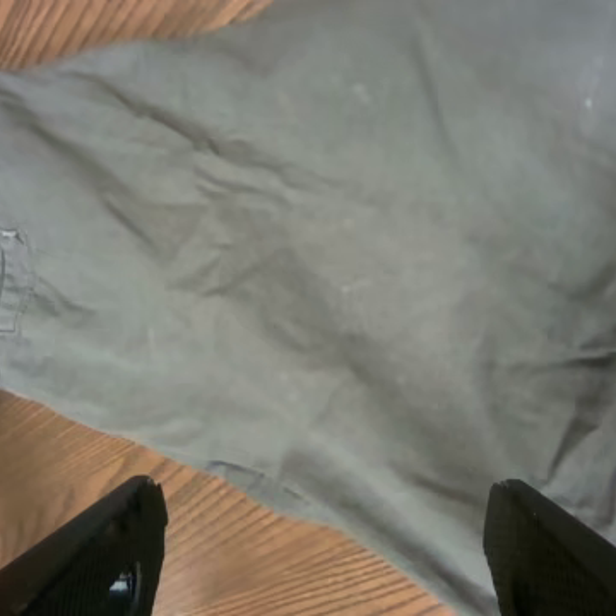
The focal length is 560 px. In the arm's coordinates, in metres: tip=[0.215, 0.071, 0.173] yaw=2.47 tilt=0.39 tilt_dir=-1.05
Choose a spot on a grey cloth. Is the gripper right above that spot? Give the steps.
Grey cloth: pixel (406, 250)
Spot straight below the gripper: (467, 275)
Error right in the picture ≈ -0.029 m
Error up in the picture ≈ 0.010 m
Picture right, in the arm's axes = (cos(yaw), sin(yaw)) = (cos(2.47), sin(2.47)) = (-0.783, 0.622)
Picture up, in the arm's axes = (-sin(yaw), cos(yaw)) = (-0.622, -0.783)
Move = error right × picture right + error up × picture up = -0.029 × (-0.783, 0.622) + 0.010 × (-0.622, -0.783) = (0.016, -0.026) m
New position = tip + move = (0.215, 0.071) + (0.016, -0.026) = (0.231, 0.045) m
Length of the move = √(0.016² + (-0.026)²) = 0.031 m
Lined up (within 0.02 m)? 0.031 ≥ 0.02, so no
